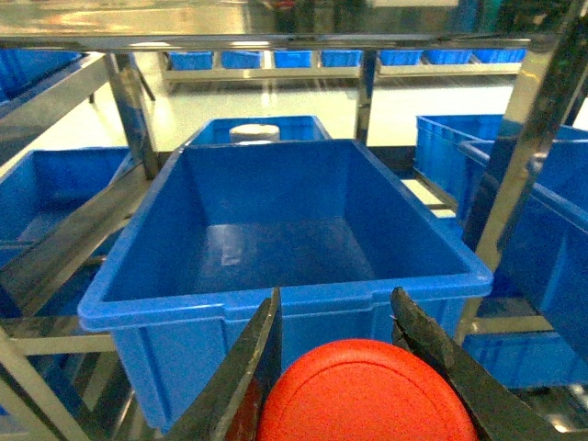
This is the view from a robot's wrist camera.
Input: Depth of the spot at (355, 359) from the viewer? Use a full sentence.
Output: The distance from the camera to the spot at (355, 359) is 7 centimeters.
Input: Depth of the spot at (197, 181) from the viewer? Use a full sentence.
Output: The distance from the camera to the spot at (197, 181) is 73 centimeters.
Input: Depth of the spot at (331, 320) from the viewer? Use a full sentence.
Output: The distance from the camera to the spot at (331, 320) is 32 centimeters.
